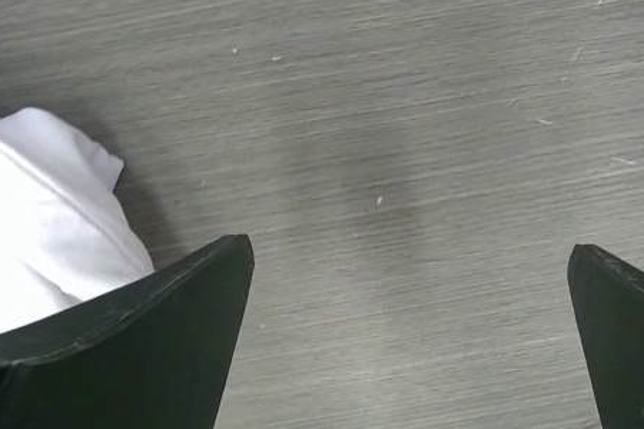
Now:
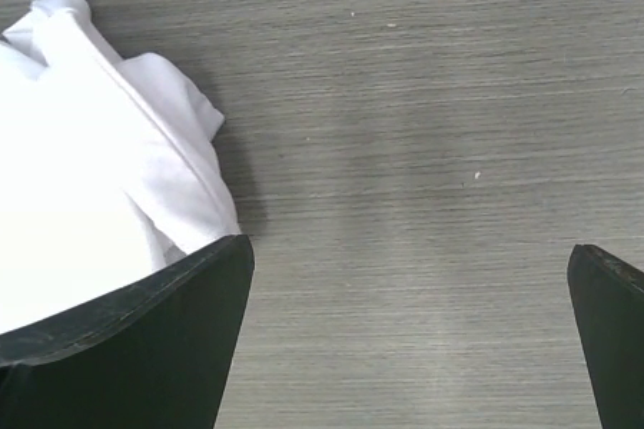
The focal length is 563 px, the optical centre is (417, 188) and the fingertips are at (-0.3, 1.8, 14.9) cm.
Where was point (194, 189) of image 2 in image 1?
[99, 244]
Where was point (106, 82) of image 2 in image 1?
out of view
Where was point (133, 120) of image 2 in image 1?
[19, 182]
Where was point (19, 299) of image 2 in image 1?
out of view
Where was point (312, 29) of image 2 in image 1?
[194, 69]
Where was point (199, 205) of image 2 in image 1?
[108, 260]
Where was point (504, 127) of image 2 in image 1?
[401, 150]
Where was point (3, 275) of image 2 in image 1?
out of view
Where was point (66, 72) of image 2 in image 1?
out of view
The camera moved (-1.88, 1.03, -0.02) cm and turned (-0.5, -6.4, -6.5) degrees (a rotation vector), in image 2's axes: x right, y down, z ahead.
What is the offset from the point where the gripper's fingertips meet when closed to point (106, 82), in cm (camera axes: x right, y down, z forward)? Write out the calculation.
In image 1: out of view, so can't triangulate
Estimated depth ≈ 24.9 cm
Right of the camera = (x − centre x) × depth / focal length = (106 − 417) × 24.9 / 563 = -13.8 cm
Down from the camera = (y − centre y) × depth / focal length = (82 − 188) × 24.9 / 563 = -4.7 cm
Offset = (right, down, depth) − fingertips = (-13.8, -4.7, 24.9) − (-0.3, 1.8, 14.9) = (-13.5, -6.5, 10.0) cm
Would closing now pinch that exact spot? no
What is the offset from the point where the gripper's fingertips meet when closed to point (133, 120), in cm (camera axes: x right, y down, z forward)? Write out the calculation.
In image 1: (19, 182)
Lens distortion: too large to triangulate
Estimated depth ≈ 25.0 cm
Right of the camera = (x − centre x) × depth / focal length = (133 − 417) × 25.0 / 563 = -12.6 cm
Down from the camera = (y − centre y) × depth / focal length = (120 − 188) × 25.0 / 563 = -3.0 cm
Offset = (right, down, depth) − fingertips = (-12.6, -3.0, 25.0) − (-0.3, 1.8, 14.9) = (-12.3, -4.8, 10.1) cm
Would closing now pinch that exact spot? no
